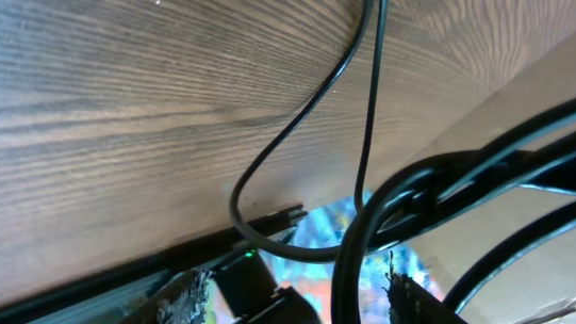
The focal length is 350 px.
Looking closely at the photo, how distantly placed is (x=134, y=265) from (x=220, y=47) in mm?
248

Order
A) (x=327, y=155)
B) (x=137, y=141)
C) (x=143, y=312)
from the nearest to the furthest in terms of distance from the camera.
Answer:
1. (x=143, y=312)
2. (x=137, y=141)
3. (x=327, y=155)

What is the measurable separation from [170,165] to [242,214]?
7.61 inches

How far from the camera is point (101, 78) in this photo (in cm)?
12.7

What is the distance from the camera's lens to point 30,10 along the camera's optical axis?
9.6cm

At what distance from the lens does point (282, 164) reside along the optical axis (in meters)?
0.33

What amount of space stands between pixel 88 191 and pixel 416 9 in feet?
0.71

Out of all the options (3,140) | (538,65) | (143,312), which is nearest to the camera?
(143,312)

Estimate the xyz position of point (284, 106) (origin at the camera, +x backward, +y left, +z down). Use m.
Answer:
(-0.225, 0.002, -0.036)

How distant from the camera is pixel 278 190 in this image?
39.1cm

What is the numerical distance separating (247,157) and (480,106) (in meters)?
0.67

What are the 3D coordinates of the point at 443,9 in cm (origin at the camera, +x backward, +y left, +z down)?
(-23.5, -10.8, -10.6)

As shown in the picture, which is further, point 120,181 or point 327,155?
point 327,155

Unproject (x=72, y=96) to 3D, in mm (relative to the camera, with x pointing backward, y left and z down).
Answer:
(-127, 77, -24)

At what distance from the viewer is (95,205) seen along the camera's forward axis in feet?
0.66

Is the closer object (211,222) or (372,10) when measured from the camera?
(372,10)

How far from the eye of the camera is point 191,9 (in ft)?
0.41

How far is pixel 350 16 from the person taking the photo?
18.1cm

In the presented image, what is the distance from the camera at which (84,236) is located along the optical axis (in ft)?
0.74

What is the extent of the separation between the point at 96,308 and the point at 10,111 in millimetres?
242

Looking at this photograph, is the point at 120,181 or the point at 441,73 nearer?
the point at 120,181

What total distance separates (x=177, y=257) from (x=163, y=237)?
0.156 feet

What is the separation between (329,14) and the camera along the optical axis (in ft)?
0.56
